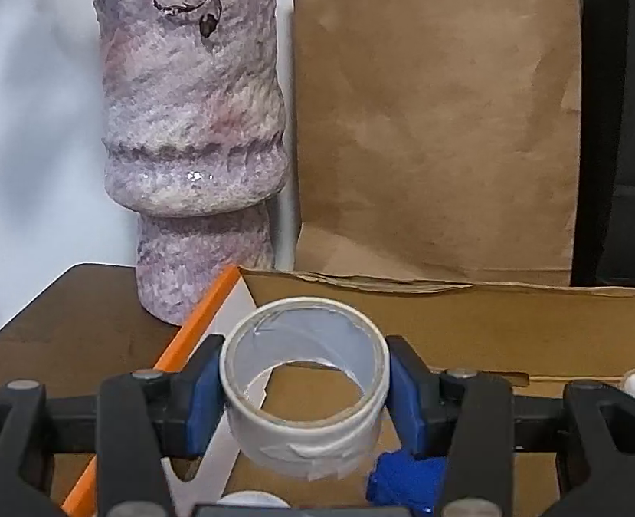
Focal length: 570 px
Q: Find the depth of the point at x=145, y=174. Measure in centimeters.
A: 35.5 cm
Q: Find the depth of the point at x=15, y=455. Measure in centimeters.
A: 7.2 cm
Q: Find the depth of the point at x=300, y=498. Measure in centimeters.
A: 27.4 cm
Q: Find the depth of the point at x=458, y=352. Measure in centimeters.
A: 35.6 cm
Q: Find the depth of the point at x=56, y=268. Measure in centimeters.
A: 56.5 cm
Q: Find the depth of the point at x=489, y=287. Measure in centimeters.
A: 33.4 cm
